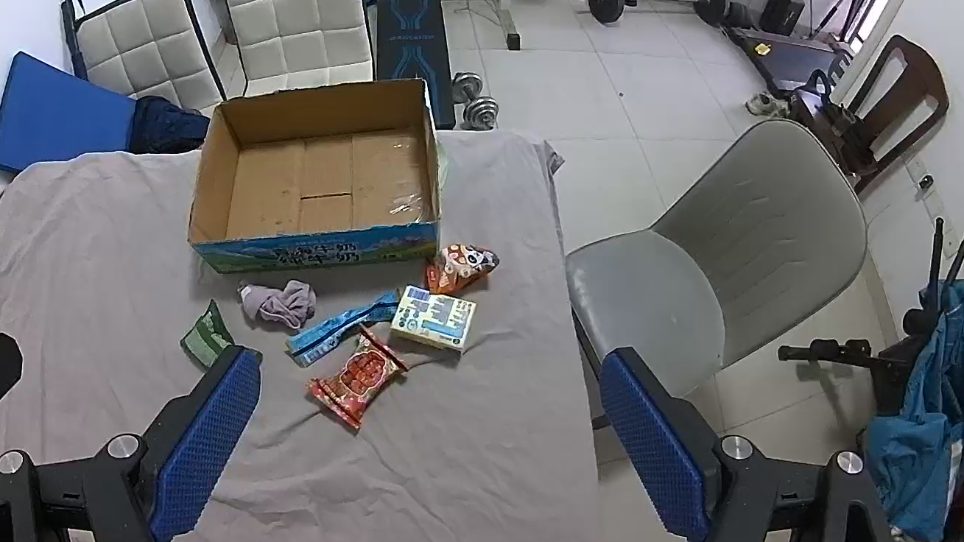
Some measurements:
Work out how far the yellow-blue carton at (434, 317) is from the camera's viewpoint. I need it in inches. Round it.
22 in
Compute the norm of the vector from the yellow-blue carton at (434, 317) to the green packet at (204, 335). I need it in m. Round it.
0.31 m
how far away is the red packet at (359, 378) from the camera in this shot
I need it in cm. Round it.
53 cm
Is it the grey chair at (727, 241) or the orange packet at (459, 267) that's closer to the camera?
the orange packet
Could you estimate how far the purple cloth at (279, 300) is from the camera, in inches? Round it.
22 in
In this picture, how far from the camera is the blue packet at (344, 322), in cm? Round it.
57 cm
